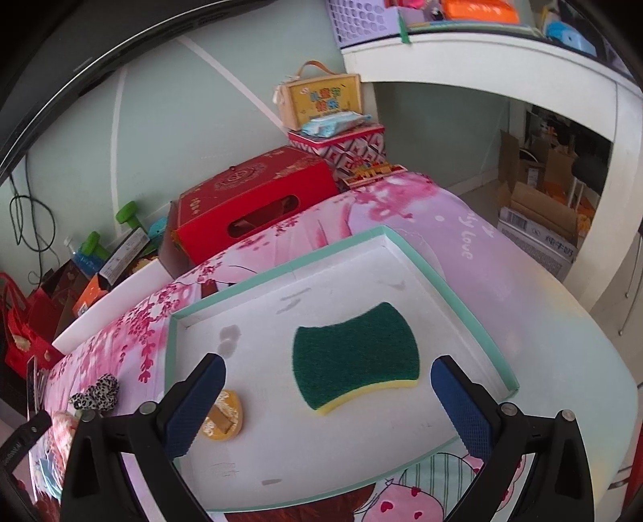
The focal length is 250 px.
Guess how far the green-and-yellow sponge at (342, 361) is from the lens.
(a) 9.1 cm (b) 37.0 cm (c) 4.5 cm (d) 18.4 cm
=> (d) 18.4 cm
